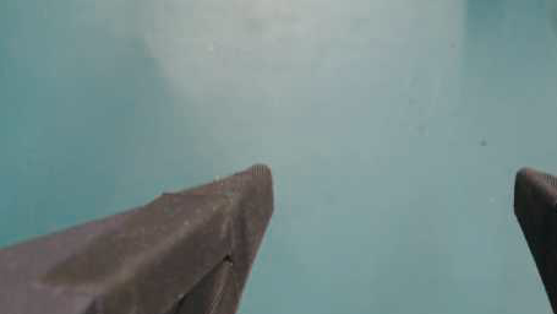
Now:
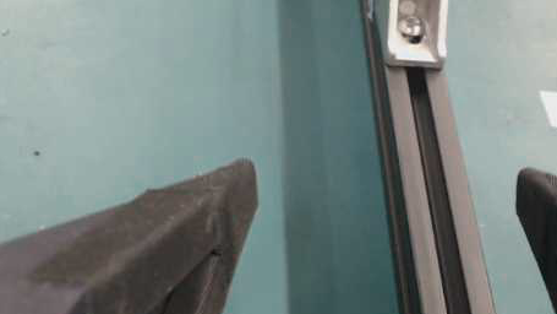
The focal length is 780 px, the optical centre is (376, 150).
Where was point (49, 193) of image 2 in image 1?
[495, 171]
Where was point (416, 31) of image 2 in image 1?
out of view
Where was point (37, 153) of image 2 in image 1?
[483, 140]
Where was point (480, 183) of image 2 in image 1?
out of view
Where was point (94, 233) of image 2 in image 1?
on the gripper
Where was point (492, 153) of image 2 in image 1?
out of view
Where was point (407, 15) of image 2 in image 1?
out of view
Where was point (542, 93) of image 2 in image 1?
out of view
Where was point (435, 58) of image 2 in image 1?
out of view
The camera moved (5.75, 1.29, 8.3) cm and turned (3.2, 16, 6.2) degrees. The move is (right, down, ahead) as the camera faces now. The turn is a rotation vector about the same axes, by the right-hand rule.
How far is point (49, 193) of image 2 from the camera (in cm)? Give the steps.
Same point in image 1: (495, 171)
Lens distortion: small
Corrected for the turn = (495, 171) rotated by (-3.2, -16, -6.2) degrees = (280, 214)
Shift in x = 280 − 49 = 231 px
Pixels from centre = 280 − 376 = -96 px
Depth = (focal length × move right − pixels from centre × move ahead) ÷ shift = (780 × 5.75 − (-96) × 8.3) ÷ 231 = (4485 − (-796.8)) ÷ 231 = 5281.8 ÷ 231 = 22.9 cm
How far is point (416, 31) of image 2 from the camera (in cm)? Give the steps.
Same point in image 1: out of view, so can't triangulate
Depth ≈ 24.8 cm
